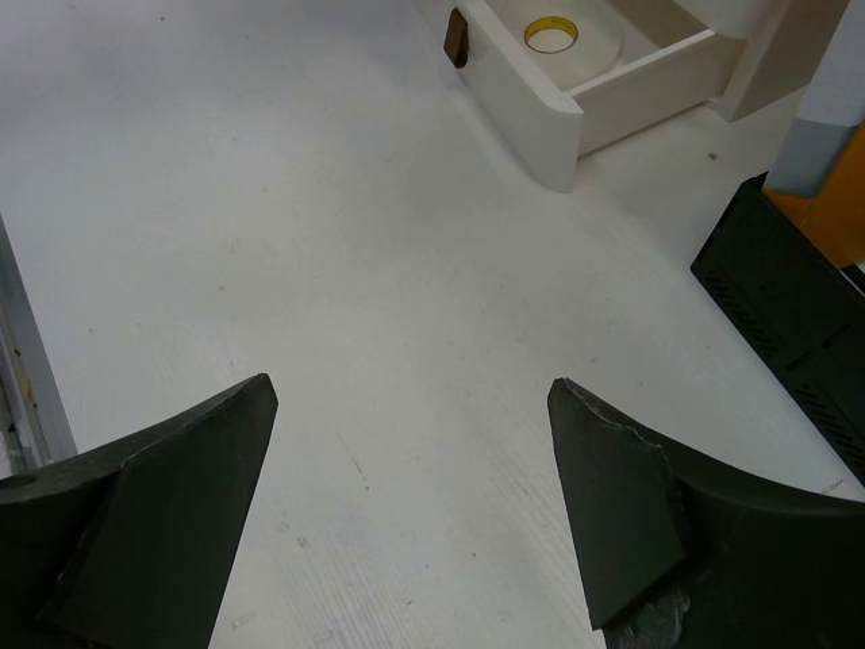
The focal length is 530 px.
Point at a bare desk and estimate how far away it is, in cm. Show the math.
Location: (339, 244)
Edges: (38, 324), (730, 324)
Apparent span = 730 − 38 = 692 px
Physical span ≈ 48.5 cm
Depth = focal length × physical span / apparent span = 530 × 48.5 / 692 = 37.1 cm
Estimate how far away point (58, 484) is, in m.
0.07
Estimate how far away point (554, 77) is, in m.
0.42
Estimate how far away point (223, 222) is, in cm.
40.9
